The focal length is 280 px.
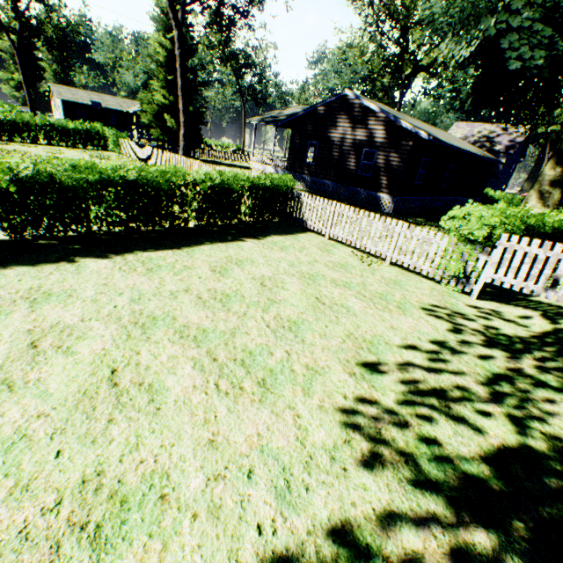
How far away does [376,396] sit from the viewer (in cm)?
388

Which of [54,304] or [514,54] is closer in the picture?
[54,304]

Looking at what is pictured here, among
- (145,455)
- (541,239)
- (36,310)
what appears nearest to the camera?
(145,455)

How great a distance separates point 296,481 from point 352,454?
718mm

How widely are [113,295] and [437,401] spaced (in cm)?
559

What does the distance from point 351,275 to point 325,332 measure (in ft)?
10.1

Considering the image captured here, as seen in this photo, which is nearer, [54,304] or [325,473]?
[325,473]

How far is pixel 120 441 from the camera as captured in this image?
2830mm

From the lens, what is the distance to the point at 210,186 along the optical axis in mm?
8742

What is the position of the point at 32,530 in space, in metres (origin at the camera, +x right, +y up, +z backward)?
(-1.90, -1.89, -2.14)

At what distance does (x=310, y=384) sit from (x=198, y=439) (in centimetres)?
160

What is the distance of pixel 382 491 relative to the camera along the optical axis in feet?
9.09

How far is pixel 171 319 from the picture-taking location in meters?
4.75

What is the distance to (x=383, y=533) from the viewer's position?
2.46 m

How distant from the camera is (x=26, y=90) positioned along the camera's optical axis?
3500 centimetres

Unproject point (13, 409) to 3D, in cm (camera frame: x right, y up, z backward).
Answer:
(-282, -135, -296)

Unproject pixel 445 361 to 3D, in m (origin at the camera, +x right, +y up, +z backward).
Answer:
(2.82, -1.37, -4.84)

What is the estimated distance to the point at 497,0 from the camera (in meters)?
15.3

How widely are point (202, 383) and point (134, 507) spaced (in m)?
1.41

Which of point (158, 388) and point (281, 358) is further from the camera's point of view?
point (281, 358)

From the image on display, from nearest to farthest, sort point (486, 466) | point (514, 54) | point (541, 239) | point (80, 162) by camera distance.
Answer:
point (486, 466) < point (80, 162) < point (541, 239) < point (514, 54)

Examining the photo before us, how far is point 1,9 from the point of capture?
6009cm

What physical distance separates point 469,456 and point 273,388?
2414 mm
